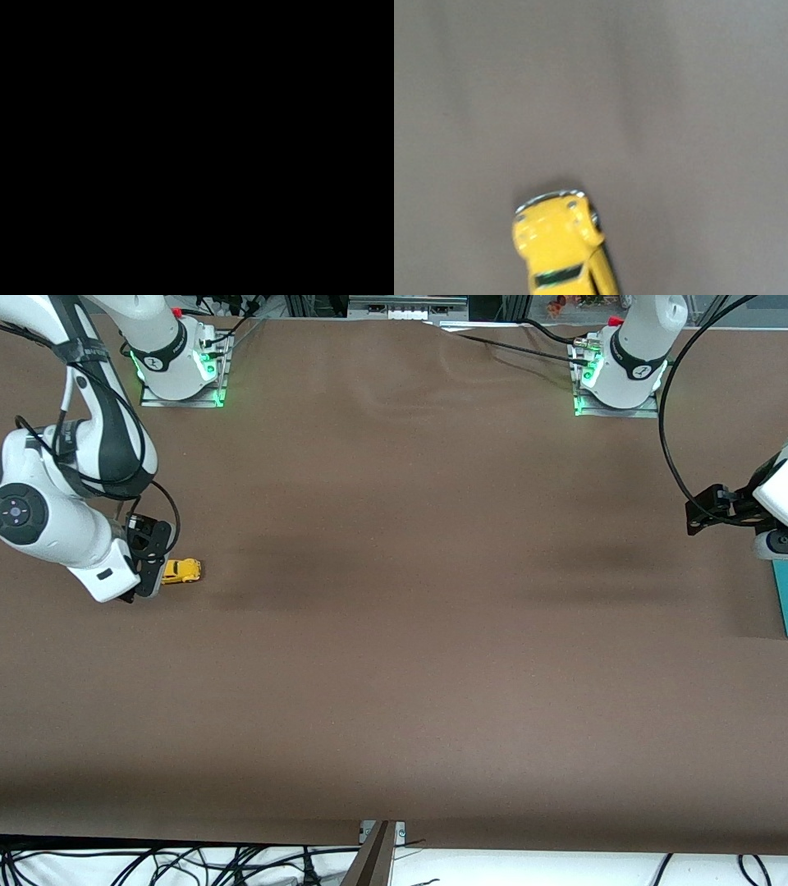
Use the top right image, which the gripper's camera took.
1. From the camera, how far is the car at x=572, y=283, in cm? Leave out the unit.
24.5
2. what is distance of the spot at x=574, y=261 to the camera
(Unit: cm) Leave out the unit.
24.9
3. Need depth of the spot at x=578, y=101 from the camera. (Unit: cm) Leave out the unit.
26.6
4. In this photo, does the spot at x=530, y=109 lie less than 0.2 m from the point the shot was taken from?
no
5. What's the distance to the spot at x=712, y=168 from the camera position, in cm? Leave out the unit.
25.6
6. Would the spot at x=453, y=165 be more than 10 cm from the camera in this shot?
yes
